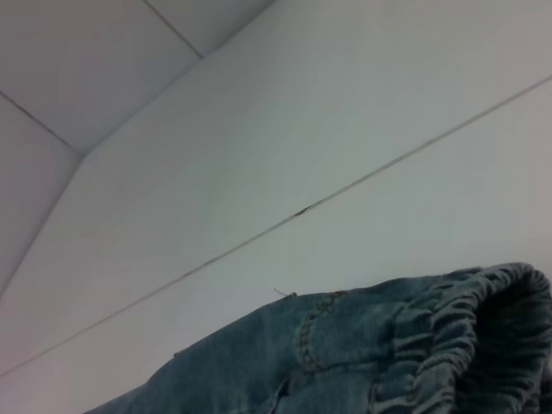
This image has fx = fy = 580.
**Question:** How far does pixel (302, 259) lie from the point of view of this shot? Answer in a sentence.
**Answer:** The camera is separated from pixel (302, 259) by 42.0 centimeters.

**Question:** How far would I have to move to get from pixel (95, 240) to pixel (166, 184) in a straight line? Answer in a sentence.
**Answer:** The segment joining pixel (95, 240) and pixel (166, 184) has a length of 15.0 centimeters.

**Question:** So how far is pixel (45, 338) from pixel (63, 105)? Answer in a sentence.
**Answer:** Going straight from pixel (45, 338) to pixel (63, 105) covers 53.6 centimeters.

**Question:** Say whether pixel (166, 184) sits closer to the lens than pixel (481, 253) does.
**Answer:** No

